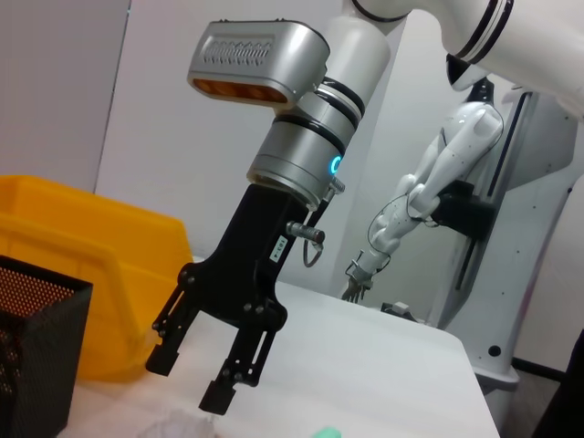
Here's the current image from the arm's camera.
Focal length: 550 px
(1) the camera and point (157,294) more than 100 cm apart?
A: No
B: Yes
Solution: A: No
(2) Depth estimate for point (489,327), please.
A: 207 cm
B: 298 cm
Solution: A: 207 cm
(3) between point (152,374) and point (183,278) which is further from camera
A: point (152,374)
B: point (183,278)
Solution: A: point (152,374)
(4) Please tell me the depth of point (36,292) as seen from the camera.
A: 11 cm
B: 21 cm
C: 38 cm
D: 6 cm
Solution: C: 38 cm
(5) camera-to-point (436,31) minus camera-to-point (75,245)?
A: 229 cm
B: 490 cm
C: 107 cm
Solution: A: 229 cm
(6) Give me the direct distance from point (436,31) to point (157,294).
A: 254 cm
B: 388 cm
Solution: A: 254 cm
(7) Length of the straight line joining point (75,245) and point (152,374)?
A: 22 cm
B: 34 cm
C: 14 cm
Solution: C: 14 cm
